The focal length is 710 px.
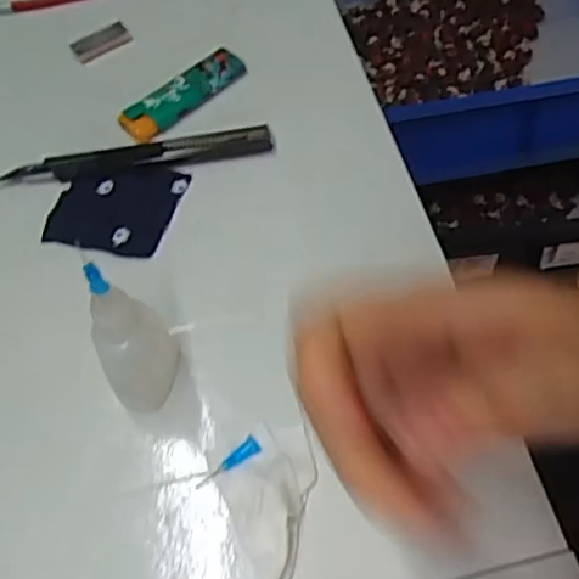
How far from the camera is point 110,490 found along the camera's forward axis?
0.988ft

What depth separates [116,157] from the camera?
1.246 ft

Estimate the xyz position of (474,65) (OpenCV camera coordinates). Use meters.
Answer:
(0.260, -0.315, 0.989)

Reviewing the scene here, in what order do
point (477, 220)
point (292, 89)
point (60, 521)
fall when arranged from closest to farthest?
1. point (60, 521)
2. point (292, 89)
3. point (477, 220)

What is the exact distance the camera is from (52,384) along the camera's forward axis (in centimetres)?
32.1

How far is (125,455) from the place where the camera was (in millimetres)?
307

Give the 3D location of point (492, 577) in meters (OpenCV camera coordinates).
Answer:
(0.076, 0.108, 0.264)

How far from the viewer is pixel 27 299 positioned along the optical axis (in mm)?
341

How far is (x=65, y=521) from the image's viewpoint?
0.296 metres

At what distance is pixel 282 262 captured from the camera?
36.1 cm

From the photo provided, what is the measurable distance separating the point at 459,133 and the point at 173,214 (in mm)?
539

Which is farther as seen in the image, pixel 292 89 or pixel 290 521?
pixel 292 89

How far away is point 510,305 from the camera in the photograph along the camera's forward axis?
0.619ft

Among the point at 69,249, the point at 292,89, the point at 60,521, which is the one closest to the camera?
the point at 60,521

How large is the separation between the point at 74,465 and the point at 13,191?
0.154 meters

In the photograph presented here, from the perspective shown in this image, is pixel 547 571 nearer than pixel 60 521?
Yes

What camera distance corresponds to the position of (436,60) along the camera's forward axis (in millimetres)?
1012

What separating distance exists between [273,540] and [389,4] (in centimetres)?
98.8

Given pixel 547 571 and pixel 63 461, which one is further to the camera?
pixel 63 461

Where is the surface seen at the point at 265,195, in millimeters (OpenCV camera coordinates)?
(-13, -50, 376)

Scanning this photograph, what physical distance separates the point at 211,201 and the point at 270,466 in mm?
151

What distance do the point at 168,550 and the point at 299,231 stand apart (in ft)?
0.548

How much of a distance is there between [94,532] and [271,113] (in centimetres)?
23.1
